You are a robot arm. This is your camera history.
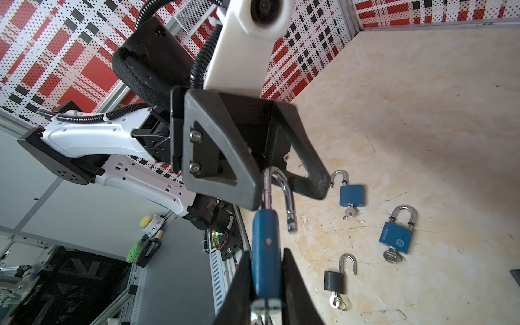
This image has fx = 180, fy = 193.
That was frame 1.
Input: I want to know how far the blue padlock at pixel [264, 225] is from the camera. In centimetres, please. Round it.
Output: ~8 cm
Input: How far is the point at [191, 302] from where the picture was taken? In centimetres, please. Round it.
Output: ~49 cm
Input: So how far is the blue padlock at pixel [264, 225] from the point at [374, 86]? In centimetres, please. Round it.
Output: ~55 cm
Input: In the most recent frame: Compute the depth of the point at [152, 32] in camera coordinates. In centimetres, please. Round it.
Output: ~16 cm
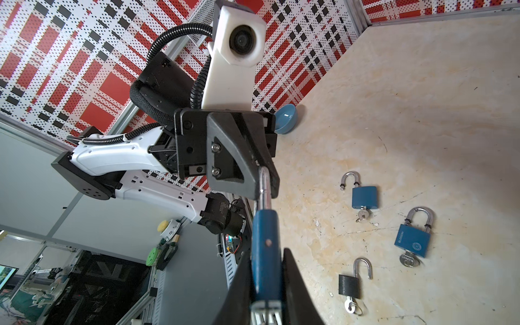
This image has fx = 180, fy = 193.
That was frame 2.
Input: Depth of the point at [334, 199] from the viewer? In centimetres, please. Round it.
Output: ~41 cm
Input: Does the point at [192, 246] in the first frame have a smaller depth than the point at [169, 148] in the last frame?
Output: No
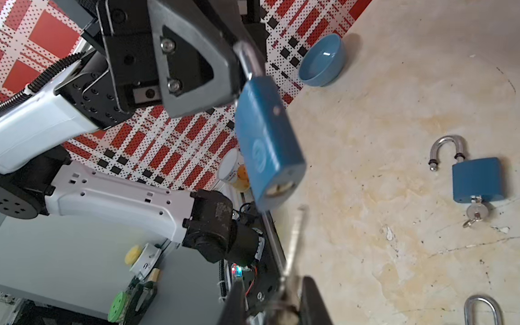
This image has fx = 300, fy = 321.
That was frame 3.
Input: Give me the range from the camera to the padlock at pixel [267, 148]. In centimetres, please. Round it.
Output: ~10 cm
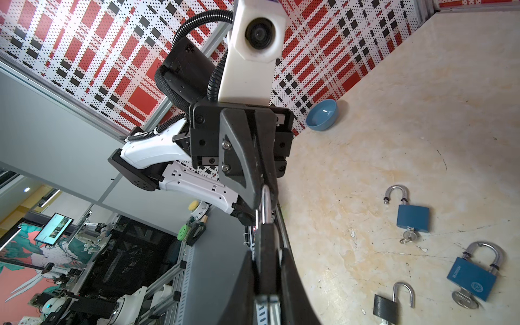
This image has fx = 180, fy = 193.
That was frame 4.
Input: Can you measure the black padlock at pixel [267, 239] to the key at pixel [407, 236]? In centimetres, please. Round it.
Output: ~36 cm
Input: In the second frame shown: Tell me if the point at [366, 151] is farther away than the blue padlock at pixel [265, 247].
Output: Yes
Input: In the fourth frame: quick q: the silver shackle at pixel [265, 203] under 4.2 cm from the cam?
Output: No
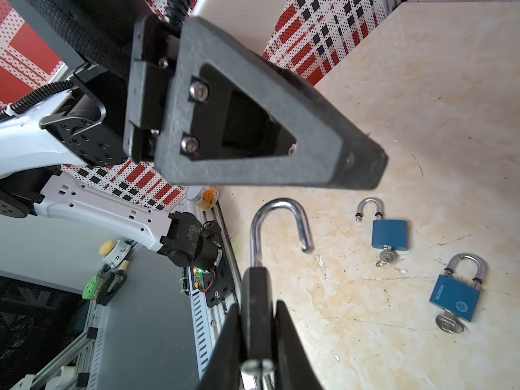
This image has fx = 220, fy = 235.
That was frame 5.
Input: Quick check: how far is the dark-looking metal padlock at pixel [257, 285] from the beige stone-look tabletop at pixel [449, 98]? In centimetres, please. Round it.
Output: ~49 cm
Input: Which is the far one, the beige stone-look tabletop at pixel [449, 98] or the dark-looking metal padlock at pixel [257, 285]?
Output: The beige stone-look tabletop
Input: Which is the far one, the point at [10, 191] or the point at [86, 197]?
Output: The point at [86, 197]
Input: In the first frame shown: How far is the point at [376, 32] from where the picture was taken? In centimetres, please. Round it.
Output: ~62 cm
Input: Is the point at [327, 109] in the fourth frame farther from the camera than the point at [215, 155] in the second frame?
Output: Yes
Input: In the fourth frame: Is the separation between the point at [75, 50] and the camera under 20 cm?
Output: No
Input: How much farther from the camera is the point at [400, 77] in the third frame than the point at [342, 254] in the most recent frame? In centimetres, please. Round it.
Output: 10 cm
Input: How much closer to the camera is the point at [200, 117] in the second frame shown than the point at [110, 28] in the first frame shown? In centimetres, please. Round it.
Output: 35 cm
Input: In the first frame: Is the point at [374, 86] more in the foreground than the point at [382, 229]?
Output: No
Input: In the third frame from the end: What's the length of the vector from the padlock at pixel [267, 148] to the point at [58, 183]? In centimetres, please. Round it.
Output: ~44 cm
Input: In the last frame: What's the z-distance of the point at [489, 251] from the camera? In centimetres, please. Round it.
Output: ~28 cm
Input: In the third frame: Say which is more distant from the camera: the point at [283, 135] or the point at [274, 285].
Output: The point at [274, 285]
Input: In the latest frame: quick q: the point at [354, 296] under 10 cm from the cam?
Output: No
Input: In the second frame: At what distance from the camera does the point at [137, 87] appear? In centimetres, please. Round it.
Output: ~20 cm
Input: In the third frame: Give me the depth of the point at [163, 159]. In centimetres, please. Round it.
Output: ~80 cm
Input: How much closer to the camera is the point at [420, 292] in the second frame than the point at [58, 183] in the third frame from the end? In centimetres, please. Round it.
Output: 18 cm
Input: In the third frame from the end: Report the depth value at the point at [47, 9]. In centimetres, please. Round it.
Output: ~58 cm
